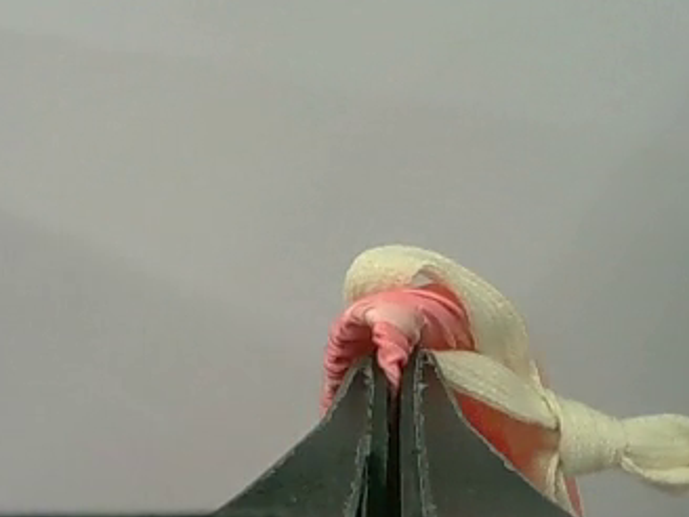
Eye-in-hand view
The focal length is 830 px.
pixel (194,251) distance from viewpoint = 0.59 m.
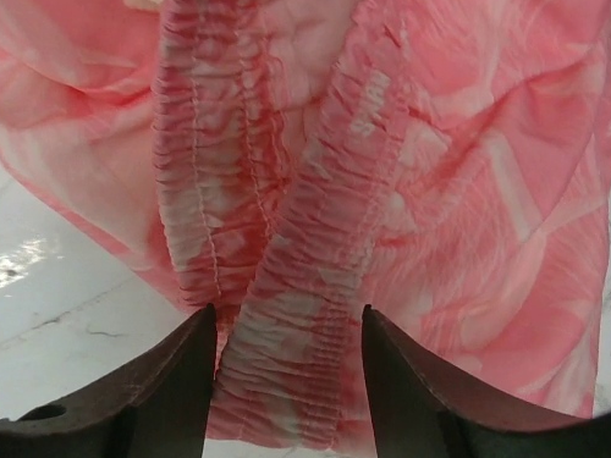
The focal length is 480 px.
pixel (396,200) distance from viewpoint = 0.16 m.
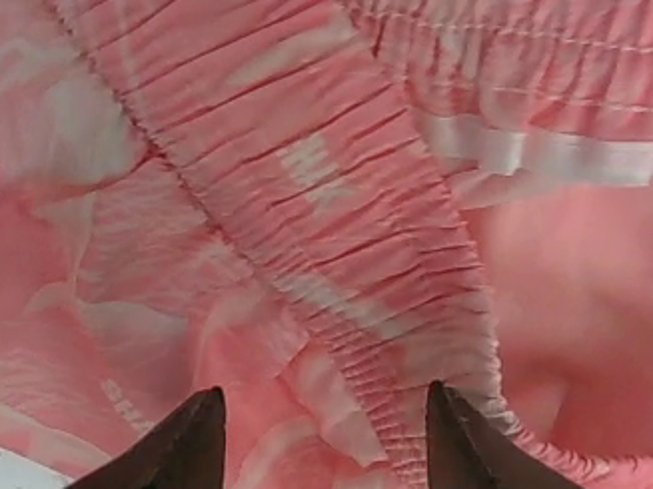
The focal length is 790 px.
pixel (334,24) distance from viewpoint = 0.14 m.
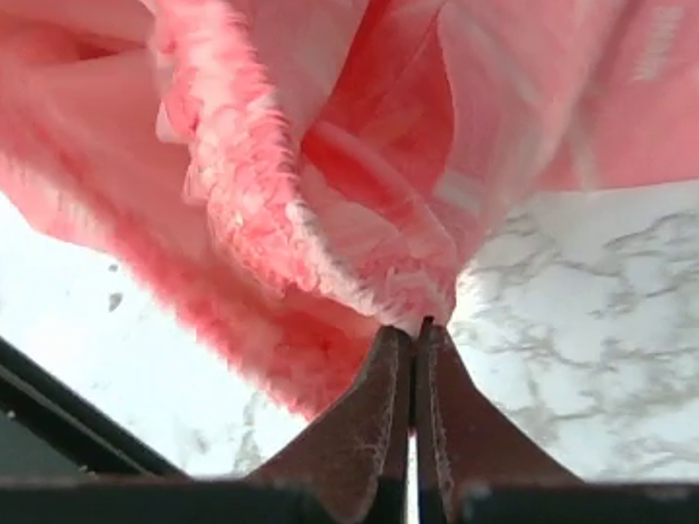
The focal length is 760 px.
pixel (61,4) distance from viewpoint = 0.23 m.
